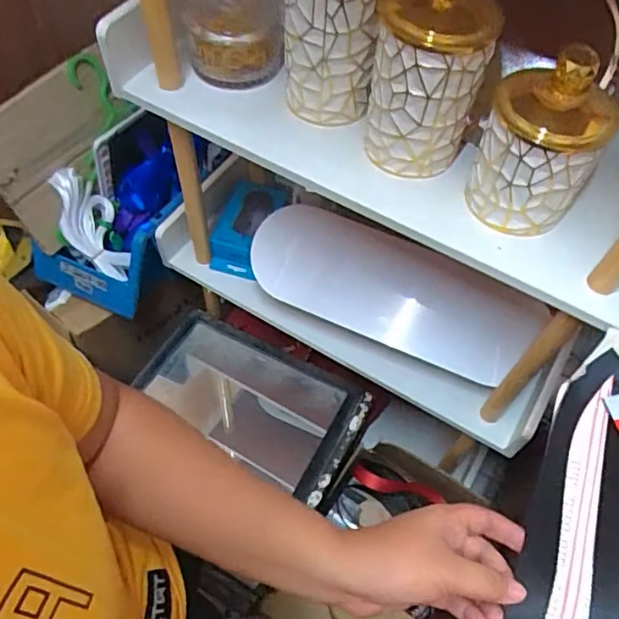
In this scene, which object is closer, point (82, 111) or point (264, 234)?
point (264, 234)

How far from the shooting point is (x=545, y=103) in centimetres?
48.2

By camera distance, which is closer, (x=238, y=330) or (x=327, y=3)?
(x=327, y=3)

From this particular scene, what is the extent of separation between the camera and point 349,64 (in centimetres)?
58.2

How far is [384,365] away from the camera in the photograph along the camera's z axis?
0.81 m

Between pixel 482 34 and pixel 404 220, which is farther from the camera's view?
pixel 404 220

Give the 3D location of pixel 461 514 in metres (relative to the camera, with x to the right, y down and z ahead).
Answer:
(0.106, 0.143, 0.384)

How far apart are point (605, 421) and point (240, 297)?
0.56 meters

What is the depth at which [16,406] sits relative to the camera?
240 mm

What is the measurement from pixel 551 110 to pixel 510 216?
0.308 feet

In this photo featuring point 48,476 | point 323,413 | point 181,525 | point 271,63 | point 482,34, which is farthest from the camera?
point 323,413

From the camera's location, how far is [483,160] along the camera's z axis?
1.748 ft

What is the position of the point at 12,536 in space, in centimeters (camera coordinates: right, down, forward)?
(-12.4, 9.5, 23.3)

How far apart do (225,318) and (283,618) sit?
1.676 ft

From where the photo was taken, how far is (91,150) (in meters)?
0.95

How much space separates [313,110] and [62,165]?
497 millimetres

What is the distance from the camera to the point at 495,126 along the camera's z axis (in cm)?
50.8

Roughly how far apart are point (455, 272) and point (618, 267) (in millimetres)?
297

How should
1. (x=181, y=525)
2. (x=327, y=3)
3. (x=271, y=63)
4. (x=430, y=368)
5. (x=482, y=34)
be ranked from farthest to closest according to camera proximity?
1. (x=430, y=368)
2. (x=271, y=63)
3. (x=327, y=3)
4. (x=482, y=34)
5. (x=181, y=525)

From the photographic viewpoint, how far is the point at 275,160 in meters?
0.61

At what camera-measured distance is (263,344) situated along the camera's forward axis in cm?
98.9

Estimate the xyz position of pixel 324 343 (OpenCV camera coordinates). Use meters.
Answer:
(0.023, 0.051, 0.835)

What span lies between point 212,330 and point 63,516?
745 mm
